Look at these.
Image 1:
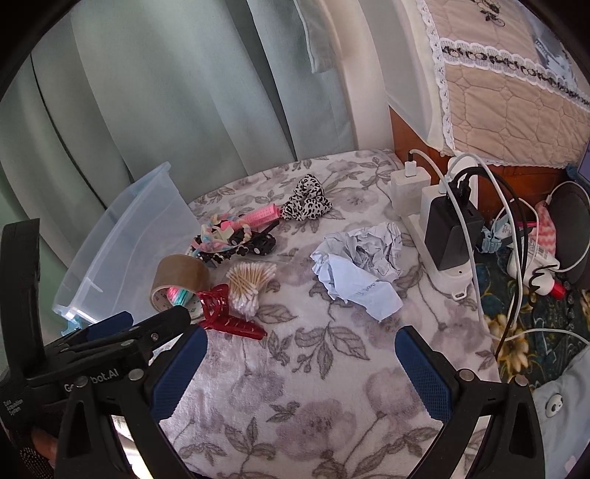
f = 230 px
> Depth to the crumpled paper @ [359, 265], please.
Roughly 20.0 centimeters
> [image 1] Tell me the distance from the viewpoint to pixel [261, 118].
Roughly 36.4 centimeters
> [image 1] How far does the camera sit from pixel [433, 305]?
Roughly 20.5 centimeters
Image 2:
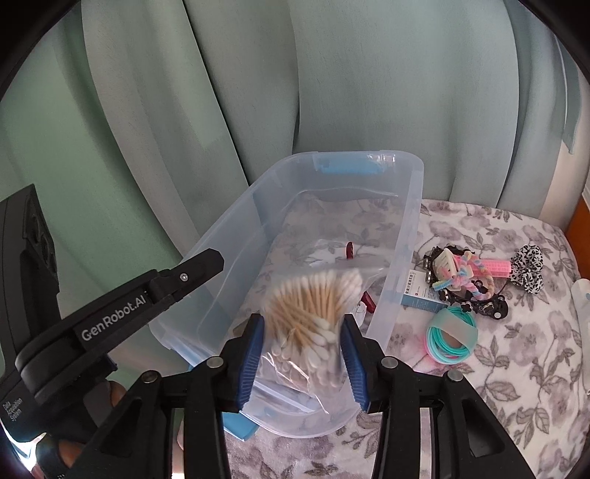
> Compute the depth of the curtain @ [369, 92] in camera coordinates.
Roughly 24.9 centimeters
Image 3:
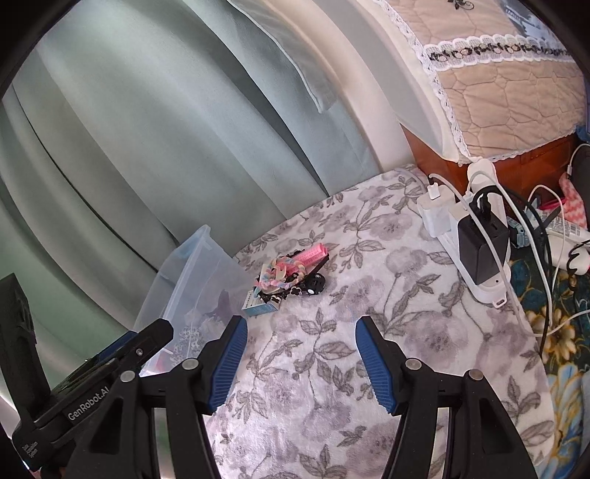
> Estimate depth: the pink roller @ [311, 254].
Roughly 38.5 centimeters
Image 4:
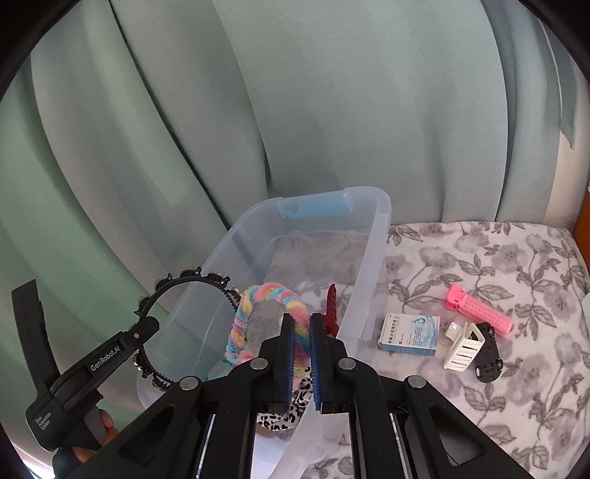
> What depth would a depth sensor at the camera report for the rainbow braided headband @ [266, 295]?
Roughly 14.2 centimeters
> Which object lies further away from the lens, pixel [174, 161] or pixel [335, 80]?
Pixel [174, 161]
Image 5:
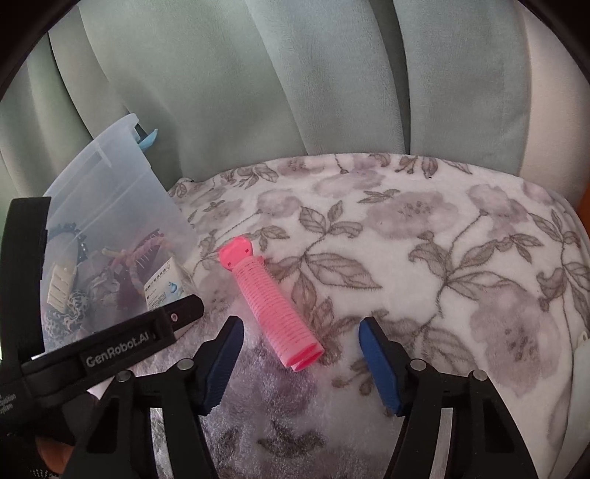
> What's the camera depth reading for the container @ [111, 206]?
Roughly 14.7 centimeters
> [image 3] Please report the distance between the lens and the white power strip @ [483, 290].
Roughly 17.9 centimeters
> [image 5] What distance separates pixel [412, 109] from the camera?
Roughly 14.9 centimeters
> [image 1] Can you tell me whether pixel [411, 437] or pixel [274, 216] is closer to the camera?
Pixel [411, 437]
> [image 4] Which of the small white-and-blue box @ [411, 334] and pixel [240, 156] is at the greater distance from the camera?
Pixel [240, 156]
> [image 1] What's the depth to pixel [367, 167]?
Roughly 39.2 centimeters
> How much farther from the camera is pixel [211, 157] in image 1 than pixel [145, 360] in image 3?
32.8 centimeters
